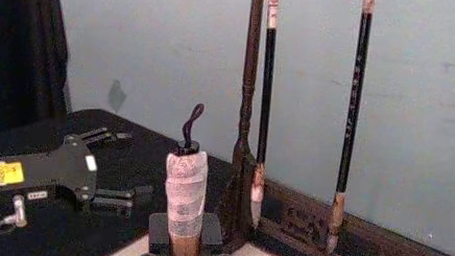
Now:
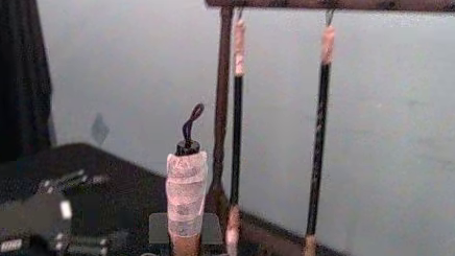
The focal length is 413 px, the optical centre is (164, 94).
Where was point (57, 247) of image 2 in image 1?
[83, 197]
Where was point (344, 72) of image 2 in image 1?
[376, 34]
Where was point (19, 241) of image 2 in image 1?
[45, 192]
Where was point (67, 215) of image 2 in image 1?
[92, 169]
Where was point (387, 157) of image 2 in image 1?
[416, 121]
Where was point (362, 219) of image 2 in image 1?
[386, 185]
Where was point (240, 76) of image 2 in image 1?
[273, 30]
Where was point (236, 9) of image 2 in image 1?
out of view
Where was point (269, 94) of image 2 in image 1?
[295, 57]
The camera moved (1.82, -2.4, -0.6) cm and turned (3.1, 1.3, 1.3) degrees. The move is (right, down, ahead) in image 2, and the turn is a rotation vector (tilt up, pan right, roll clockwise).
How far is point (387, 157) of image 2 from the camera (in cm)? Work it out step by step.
Match in image 1: (416, 121)
Lens distortion: small
Corrected for the turn = (416, 121) rotated by (-3.1, -1.3, -1.3) degrees = (405, 137)
Parallax in y = 137 − 157 = -20 px
Pixels from centre = 137 − 94 = 43 px
Depth = (focal length × move down − pixels from centre × move ahead) ÷ parallax = (413 × (-2.4) − 43 × (-0.6)) ÷ (-20) = (-991.2 − (-25.8)) ÷ (-20) = -965.4 ÷ (-20) = 48.3 cm
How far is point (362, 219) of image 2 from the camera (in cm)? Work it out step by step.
Match in image 1: (386, 185)
Lens distortion: small
Corrected for the turn = (386, 185) rotated by (-3.1, -1.3, -1.3) degrees = (379, 202)
Parallax in x = 379 − 362 = 17 px
Pixels from centre = 379 − 164 = 215 px
Depth = (focal length × move right − pixels from centre × move ahead) ÷ parallax = (413 × 1.82 − 215 × (-0.6)) ÷ 17 = (751.66 − (-129)) ÷ 17 = 880.66 ÷ 17 = 51.8 cm
